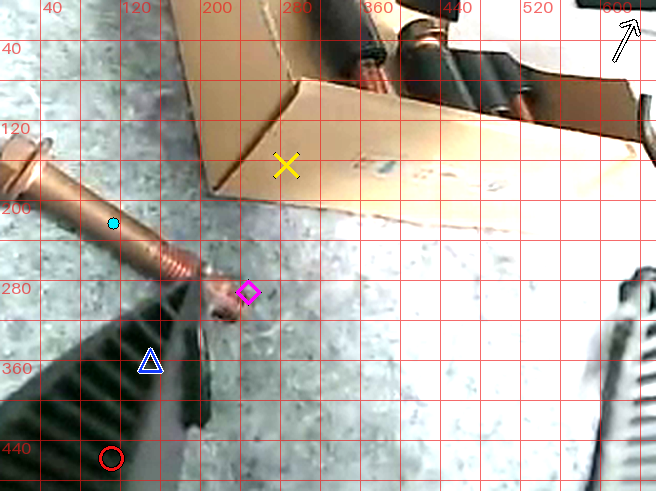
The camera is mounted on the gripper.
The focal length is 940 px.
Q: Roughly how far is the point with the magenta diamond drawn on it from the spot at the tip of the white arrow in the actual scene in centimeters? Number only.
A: 12.1
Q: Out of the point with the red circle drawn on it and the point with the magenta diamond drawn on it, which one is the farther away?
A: point with the magenta diamond drawn on it
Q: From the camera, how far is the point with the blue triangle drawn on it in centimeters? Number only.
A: 11.3
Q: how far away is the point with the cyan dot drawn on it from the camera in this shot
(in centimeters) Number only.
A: 23.5
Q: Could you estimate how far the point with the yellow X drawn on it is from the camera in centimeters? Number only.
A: 26.2
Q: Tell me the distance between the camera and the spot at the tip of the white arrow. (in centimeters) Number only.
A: 23.2
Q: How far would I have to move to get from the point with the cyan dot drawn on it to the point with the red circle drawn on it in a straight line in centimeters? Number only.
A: 14.4
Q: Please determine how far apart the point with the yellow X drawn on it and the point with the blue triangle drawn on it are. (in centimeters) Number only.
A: 15.4
